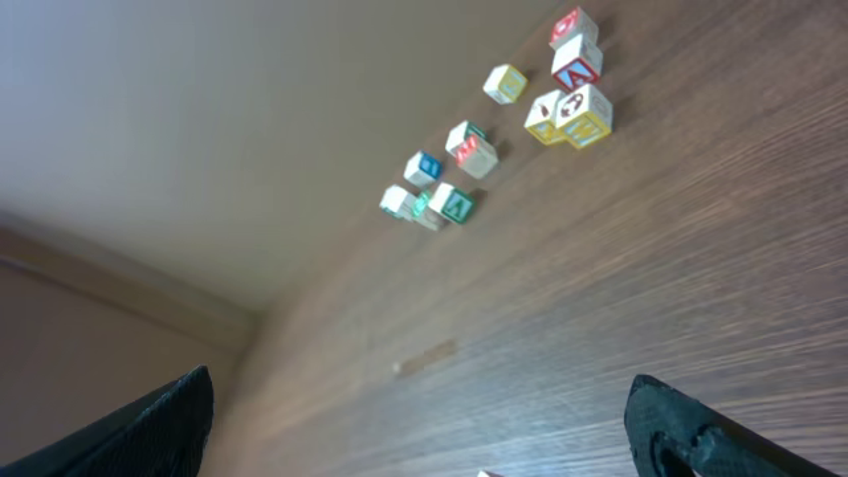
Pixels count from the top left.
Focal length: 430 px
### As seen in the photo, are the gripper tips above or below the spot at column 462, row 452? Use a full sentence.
In the photo, the gripper tips are above the spot at column 462, row 452.

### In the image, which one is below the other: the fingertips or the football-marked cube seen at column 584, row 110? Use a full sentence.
In the image, the fingertips are below the football-marked cube seen at column 584, row 110.

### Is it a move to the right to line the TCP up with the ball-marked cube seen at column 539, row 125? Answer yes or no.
yes

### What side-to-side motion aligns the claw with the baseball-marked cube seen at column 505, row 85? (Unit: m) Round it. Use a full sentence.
The side offset from the fingertips to the baseball-marked cube seen at column 505, row 85 works out to 0.09 meters to the right.

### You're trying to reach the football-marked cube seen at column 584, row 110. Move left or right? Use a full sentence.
Relative to the end effector, the football-marked cube seen at column 584, row 110 falls on the right.

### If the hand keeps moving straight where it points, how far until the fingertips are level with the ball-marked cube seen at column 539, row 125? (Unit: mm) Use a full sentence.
The fingertips would come level with the ball-marked cube seen at column 539, row 125 after a forward move of 290 millimeters.

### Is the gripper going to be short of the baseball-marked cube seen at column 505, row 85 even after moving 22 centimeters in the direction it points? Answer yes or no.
yes

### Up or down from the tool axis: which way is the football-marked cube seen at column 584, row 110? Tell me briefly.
You'd move up.

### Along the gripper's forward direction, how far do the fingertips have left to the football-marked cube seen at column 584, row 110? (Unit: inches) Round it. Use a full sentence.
The forward offset of the football-marked cube seen at column 584, row 110 from the gripper's fingertips along the gripper's pointing direction is 10 inches.

